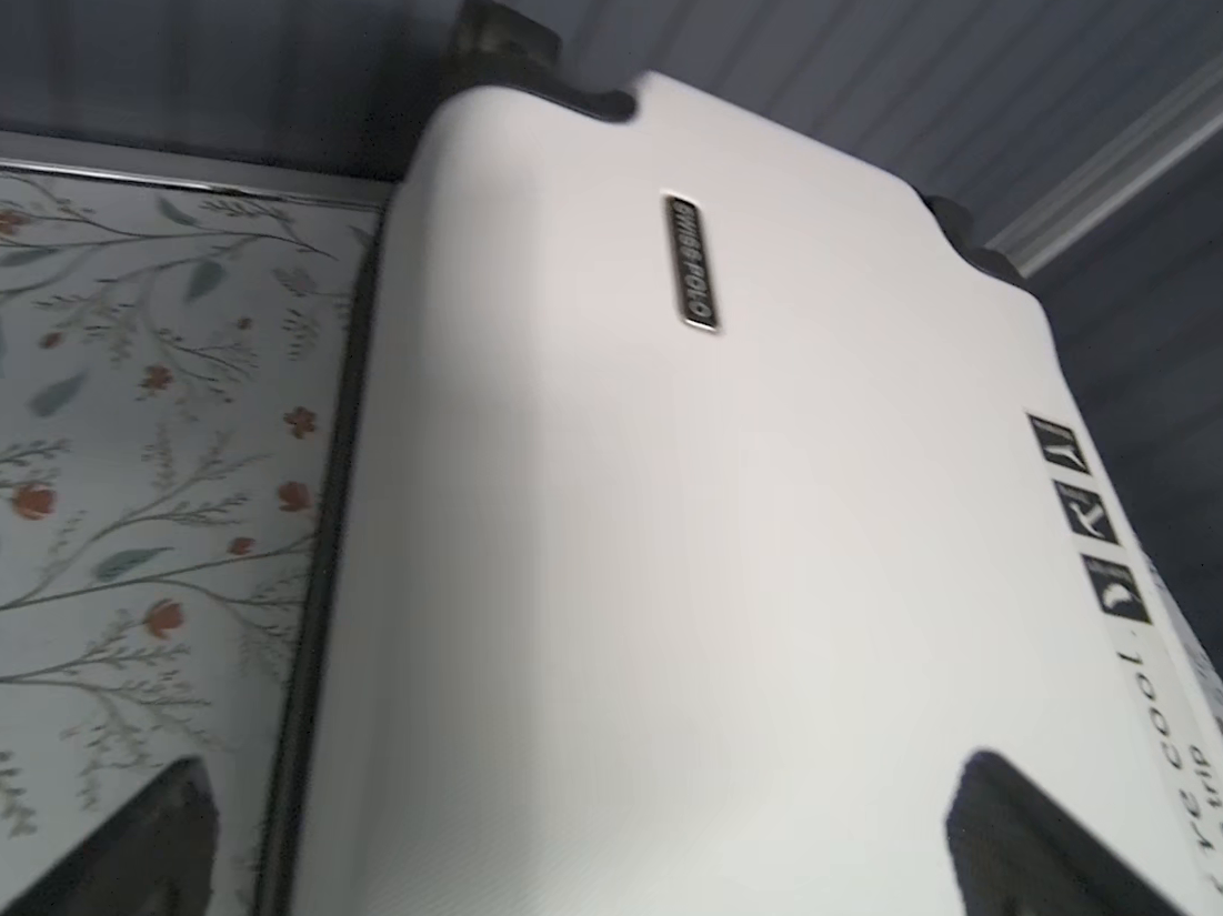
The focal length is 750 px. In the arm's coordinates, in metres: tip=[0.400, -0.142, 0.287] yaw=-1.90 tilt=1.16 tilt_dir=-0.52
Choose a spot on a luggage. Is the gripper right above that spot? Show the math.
Luggage: pixel (668, 567)
Going straight down, the gripper lands at: (426, 868)
Error right in the image ~ 0.053 m
Error up in the image ~ 0.062 m
Image right, in the arm's axes = (cos(yaw), sin(yaw)) = (cos(-1.90), sin(-1.90)) = (-0.323, -0.946)
Image up, in the arm's axes = (-sin(yaw), cos(yaw)) = (0.946, -0.323)
Move = error right * image right + error up * image up = 0.053 * (-0.323, -0.946) + 0.062 * (0.946, -0.323) = (0.042, -0.070) m
Goal = tip + move = (0.400, -0.142) + (0.042, -0.070) = (0.442, -0.212) m
Length of the move = sqrt(0.042**2 + (-0.070)**2) = 0.082 m
Lined up (within 0.02 m)? 0.082 >= 0.02, so no
